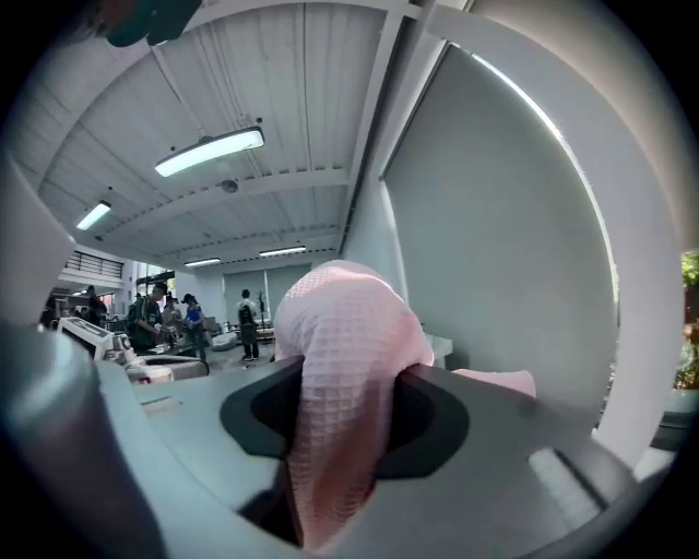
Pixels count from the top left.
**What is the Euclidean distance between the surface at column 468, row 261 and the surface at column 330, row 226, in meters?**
It comes to 3.385 meters.

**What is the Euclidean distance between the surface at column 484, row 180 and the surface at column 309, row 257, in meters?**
It comes to 4.671 meters.

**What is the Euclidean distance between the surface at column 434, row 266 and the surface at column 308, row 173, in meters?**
It comes to 1.913 meters.

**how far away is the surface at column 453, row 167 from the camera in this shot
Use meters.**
Its depth is about 0.797 meters.

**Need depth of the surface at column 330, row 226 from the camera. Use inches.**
The surface at column 330, row 226 sits about 151.3 inches away.

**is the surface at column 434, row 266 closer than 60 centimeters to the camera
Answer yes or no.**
no

